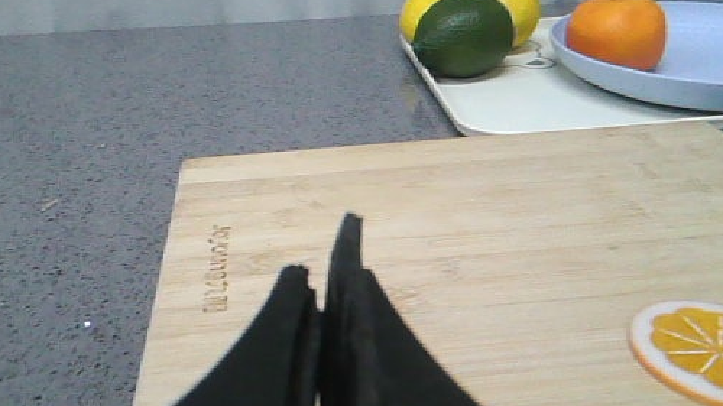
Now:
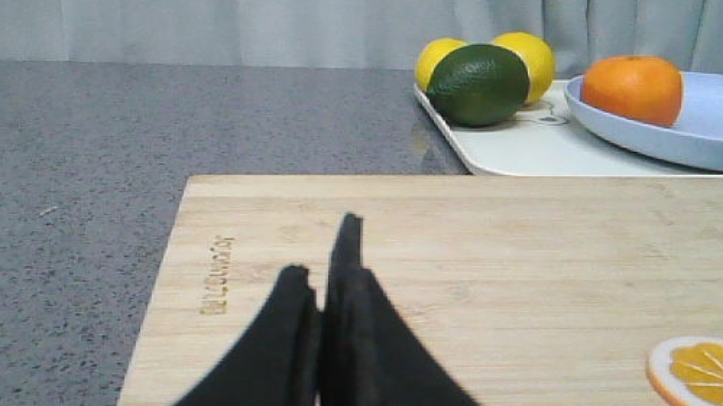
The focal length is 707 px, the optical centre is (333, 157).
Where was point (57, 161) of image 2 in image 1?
[52, 148]
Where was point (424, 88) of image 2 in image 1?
[410, 41]
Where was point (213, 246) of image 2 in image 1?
[211, 237]
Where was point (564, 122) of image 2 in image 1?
[552, 64]
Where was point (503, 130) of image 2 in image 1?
[492, 79]
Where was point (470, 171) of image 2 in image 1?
[459, 131]
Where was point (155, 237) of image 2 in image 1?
[155, 226]
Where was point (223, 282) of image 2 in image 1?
[223, 276]
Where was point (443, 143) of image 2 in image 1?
[431, 100]
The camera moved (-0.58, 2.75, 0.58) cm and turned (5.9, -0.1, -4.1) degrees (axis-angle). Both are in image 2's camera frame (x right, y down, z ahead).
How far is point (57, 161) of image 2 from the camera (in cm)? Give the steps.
Same point in image 1: (52, 148)
Lens distortion: small
Corrected for the turn = (52, 148) rotated by (-5.9, 0.1, 4.1) degrees = (51, 201)
Parallax in y = 201 − 161 = 40 px
Pixels from centre = 201 − 157 = 44 px
Depth = (focal length × move down − pixels from centre × move ahead) / parallax = (707 × 2.75 − 44 × 0.58) / 40 = (1944.25 − 25.52) / 40 = 1918.73 / 40 = 48.0 cm
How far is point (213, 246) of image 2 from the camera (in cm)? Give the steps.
Same point in image 1: (211, 237)
Lens distortion: small
Corrected for the turn = (211, 237) rotated by (-5.9, 0.1, 4.1) degrees = (202, 303)
Parallax in y = 303 − 246 = 57 px
Pixels from centre = 303 − 157 = 146 px
Depth = (focal length × move down − pixels from centre × move ahead) / parallax = (707 × 2.75 − 146 × 0.58) / 57 = (1944.25 − 84.68) / 57 = 1859.57 / 57 = 32.6 cm
